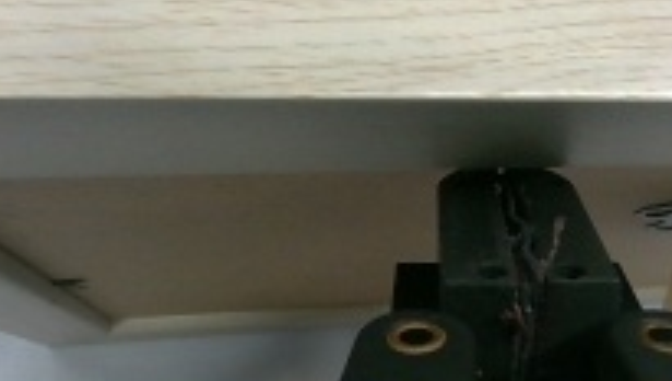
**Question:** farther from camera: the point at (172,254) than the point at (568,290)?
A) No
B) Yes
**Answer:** B) Yes

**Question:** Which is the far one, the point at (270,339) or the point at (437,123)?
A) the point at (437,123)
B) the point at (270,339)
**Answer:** B) the point at (270,339)

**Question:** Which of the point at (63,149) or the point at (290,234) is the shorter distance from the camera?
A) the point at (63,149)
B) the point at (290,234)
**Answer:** A) the point at (63,149)

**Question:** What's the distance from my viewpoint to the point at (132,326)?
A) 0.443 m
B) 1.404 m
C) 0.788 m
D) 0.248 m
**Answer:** D) 0.248 m

